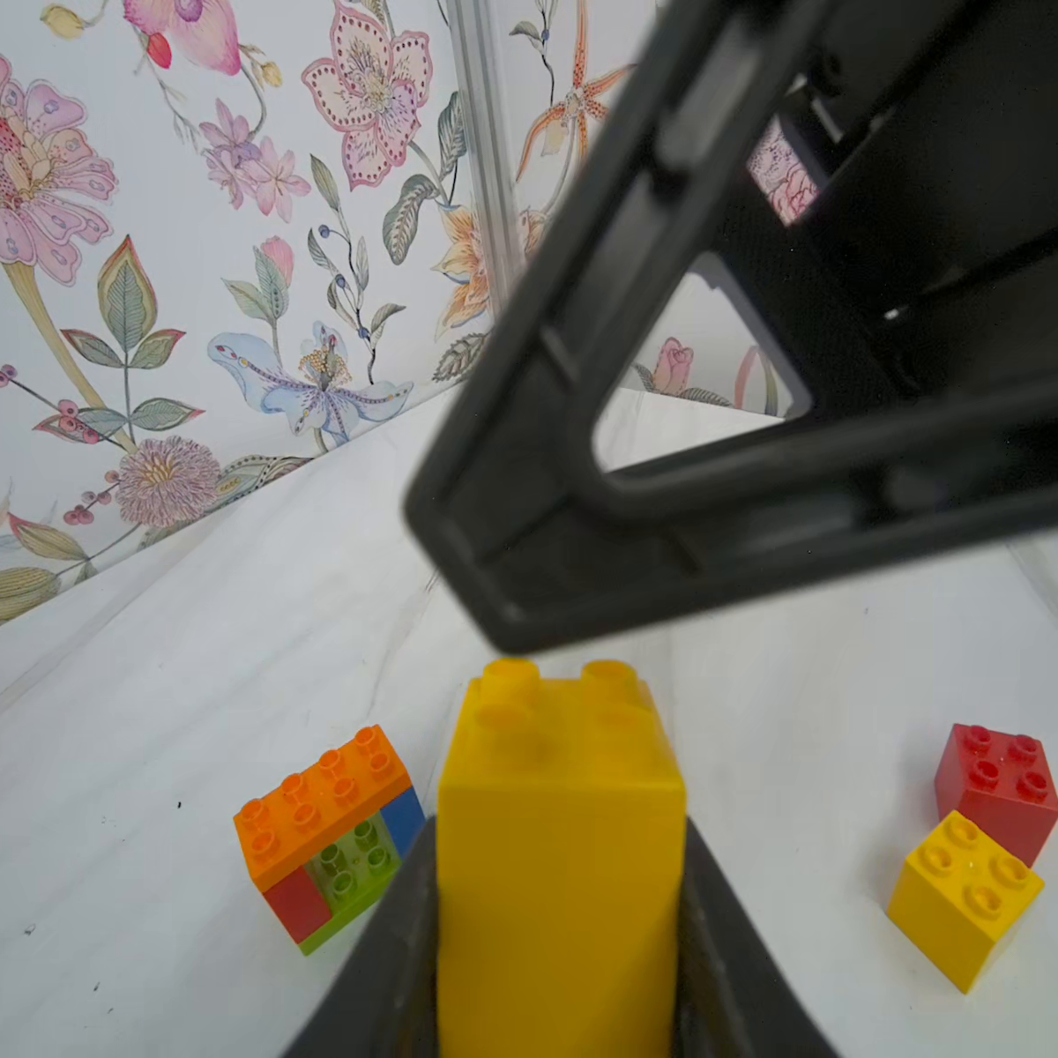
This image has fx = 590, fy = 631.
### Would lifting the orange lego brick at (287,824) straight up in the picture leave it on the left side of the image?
Yes

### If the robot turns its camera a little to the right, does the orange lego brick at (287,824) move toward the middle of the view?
No

